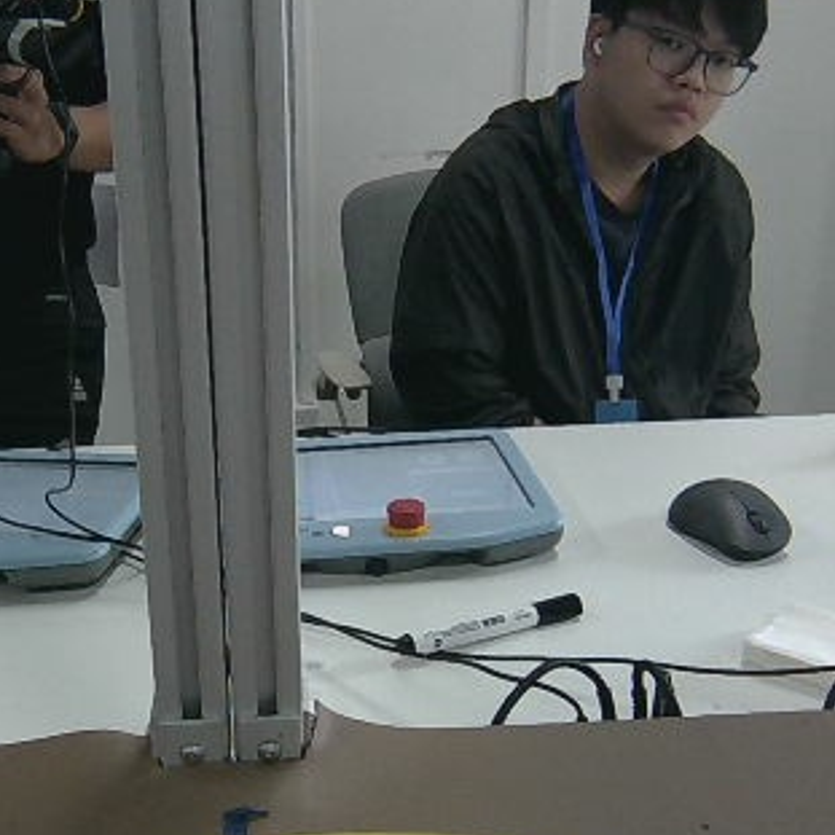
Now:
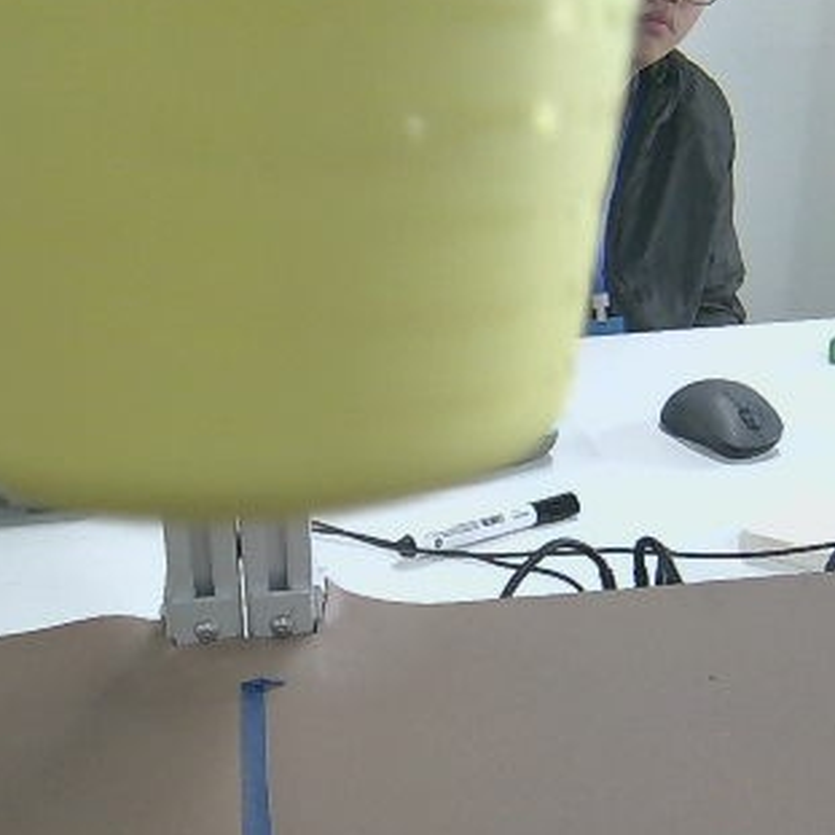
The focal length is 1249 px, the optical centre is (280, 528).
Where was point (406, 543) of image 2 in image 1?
[405, 642]
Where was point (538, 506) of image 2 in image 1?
[540, 606]
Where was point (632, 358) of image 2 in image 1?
[642, 449]
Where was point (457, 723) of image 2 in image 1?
out of view
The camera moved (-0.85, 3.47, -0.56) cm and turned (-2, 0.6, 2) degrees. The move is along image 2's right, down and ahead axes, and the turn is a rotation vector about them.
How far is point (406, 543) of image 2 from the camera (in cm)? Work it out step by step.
Same point in image 1: (405, 642)
Lens distortion: small
With the camera's turn undone = (405, 642) rotated by (2, -0.6, -2) degrees = (395, 594)
Parallax in y = 594 - 543 = 51 px
Pixels from centre = 594 - 528 = 66 px
Depth = (focal length × move down - pixels from centre × move ahead) / parallax = (1249 × 3.47 - 66 × (-0.56)) / 51 = (4334.03 - (-36.96)) / 51 = 4370.99 / 51 = 85.7 cm
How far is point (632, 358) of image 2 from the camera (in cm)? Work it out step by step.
Same point in image 1: (642, 449)
Lens distortion: small
With the camera's turn undone = (642, 449) rotated by (2, -0.6, -2) degrees = (625, 393)
Parallax in y = 393 - 358 = 35 px
Pixels from centre = 393 - 528 = -135 px
Depth = (focal length × move down - pixels from centre × move ahead) / parallax = (1249 × 3.47 - (-135) × (-0.56)) / 35 = (4334.03 - 75.6) / 35 = 4258.43 / 35 = 121.7 cm
